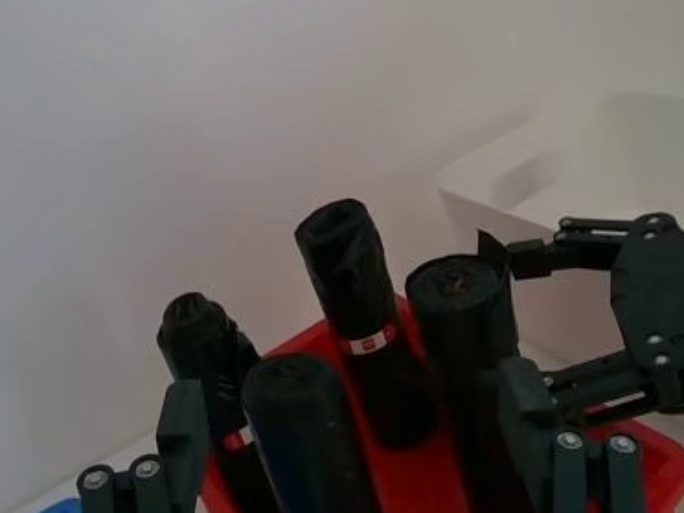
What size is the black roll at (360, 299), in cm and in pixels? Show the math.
Actual size: about 15.6 cm
Endpoints: (325, 207), (415, 442)
Size in pixels = sqrt((415 - 325)^2 + (442 - 207)^2) = 252 px
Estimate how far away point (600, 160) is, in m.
0.61
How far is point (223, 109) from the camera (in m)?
0.53
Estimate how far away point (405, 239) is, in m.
0.63
